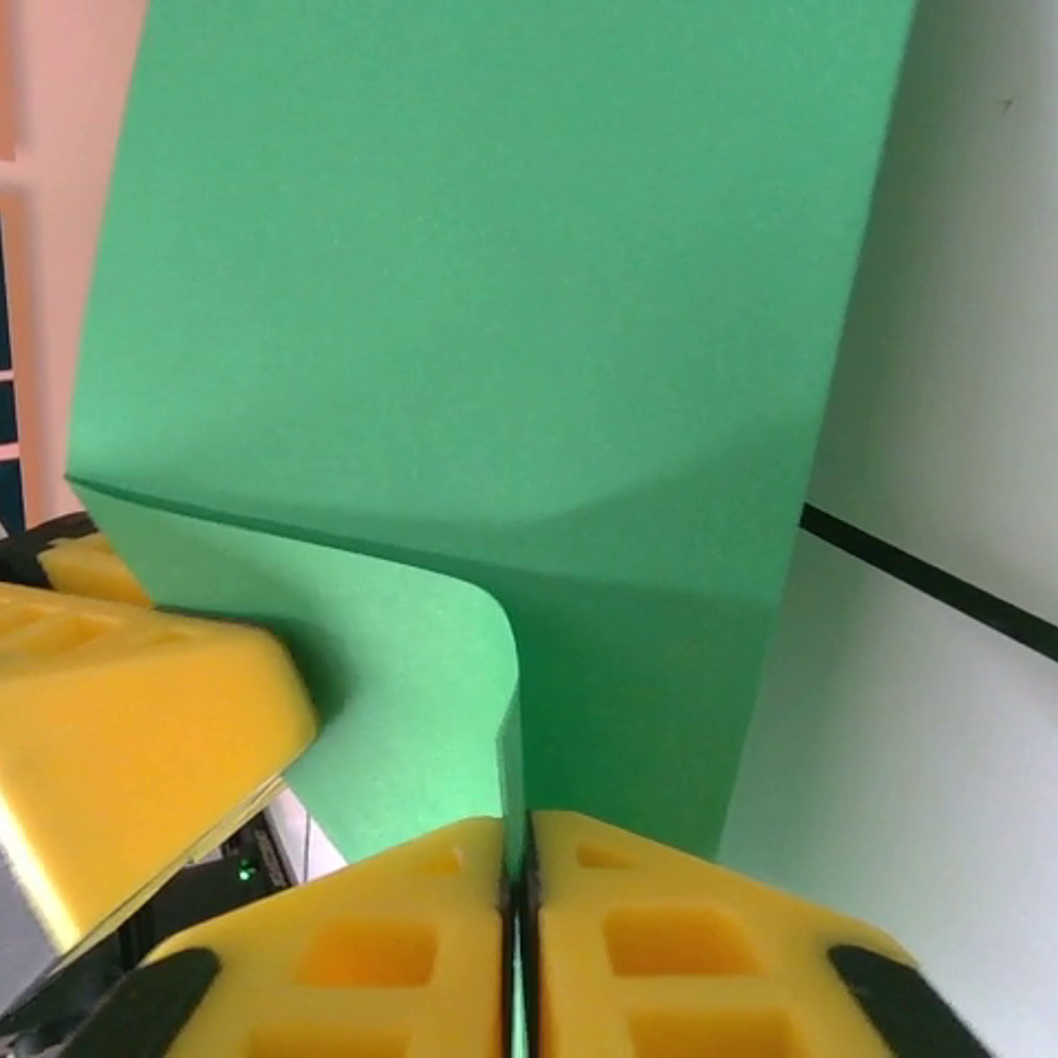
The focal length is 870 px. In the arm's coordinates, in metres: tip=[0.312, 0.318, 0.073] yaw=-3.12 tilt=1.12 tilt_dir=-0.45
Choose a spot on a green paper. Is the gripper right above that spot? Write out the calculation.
Green paper: pixel (470, 292)
Spot straight below the gripper: (901, 767)
Offset right in the image ≈ -0.009 m
Offset up in the image ≈ 0.062 m
Image right, in the arm's axes = (cos(yaw), sin(yaw)) = (cos(-3.12), sin(-3.12)) = (-1.000, -0.022)
Image up, in the arm's axes = (-sin(yaw), cos(yaw)) = (0.022, -1.000)
Move = offset right · image right + offset up · image up = -0.009 · (-1.000, -0.022) + 0.062 · (0.022, -1.000) = (0.010, -0.062) m
Goal = tip + move = (0.312, 0.318) + (0.010, -0.062) = (0.322, 0.256) m
Distance to move = √(0.010² + (-0.062)²) = 0.063 m
Lined up (within 0.02 m)? 0.063 ≥ 0.02, so no
